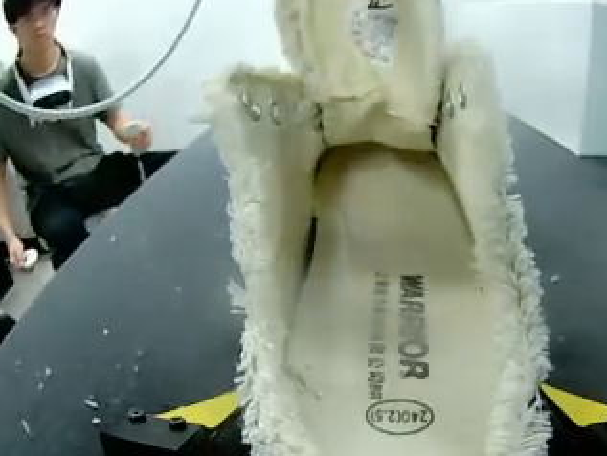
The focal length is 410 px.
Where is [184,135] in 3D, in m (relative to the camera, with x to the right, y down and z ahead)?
(-0.529, -0.399, 1.688)

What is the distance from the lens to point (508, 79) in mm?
422

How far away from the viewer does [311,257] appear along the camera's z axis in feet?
0.512

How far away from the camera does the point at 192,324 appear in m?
0.174

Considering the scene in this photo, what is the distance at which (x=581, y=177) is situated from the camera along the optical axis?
25.4 cm

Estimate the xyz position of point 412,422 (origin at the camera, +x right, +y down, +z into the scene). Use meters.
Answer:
(0.027, 0.051, 0.094)

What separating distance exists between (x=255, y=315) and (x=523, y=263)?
66mm

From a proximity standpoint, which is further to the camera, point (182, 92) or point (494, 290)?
point (182, 92)

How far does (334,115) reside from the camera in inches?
6.88

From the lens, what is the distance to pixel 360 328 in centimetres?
12.5

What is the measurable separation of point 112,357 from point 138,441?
10.6cm

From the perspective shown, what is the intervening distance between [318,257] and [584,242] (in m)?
0.148

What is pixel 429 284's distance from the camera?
0.134m

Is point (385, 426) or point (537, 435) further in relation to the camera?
point (385, 426)

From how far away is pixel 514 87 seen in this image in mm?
407

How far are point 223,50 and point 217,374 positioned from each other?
1.592 m

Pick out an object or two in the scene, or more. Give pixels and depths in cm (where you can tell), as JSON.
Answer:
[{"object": "tongue", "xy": [360, 27]}, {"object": "insole", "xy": [395, 353], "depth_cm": 11.5}]

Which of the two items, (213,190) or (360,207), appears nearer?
(360,207)
